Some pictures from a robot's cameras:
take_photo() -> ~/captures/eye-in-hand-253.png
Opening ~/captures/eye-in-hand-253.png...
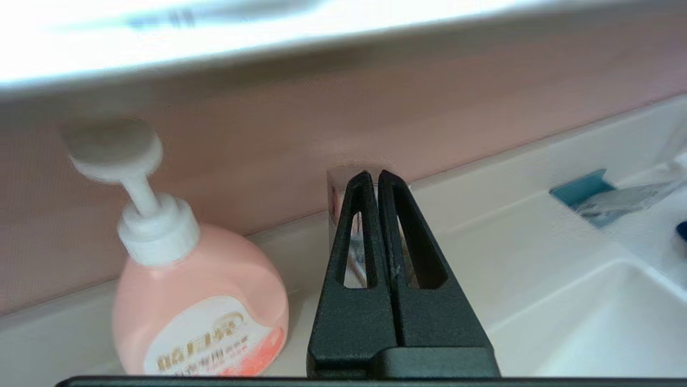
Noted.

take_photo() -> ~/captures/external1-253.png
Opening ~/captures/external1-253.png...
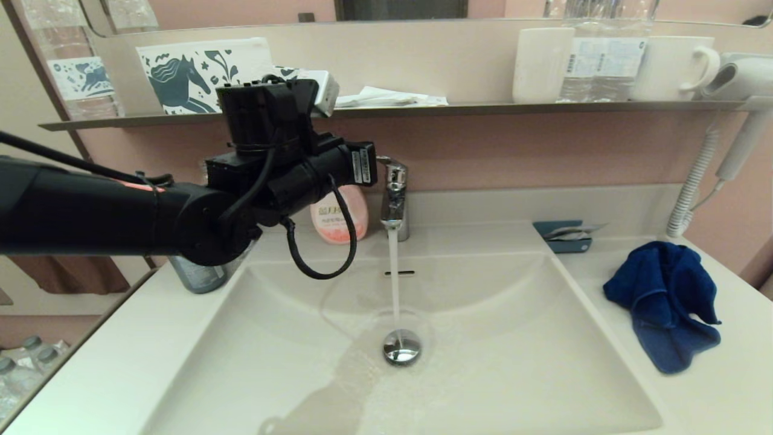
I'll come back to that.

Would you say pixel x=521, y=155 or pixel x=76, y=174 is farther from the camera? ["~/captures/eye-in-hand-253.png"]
pixel x=521, y=155

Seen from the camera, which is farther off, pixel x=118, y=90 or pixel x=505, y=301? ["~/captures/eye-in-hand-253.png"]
pixel x=505, y=301

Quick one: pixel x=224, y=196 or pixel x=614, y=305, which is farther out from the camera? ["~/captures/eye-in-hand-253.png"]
pixel x=614, y=305

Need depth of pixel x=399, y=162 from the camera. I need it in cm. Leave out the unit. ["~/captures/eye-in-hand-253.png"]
32.4

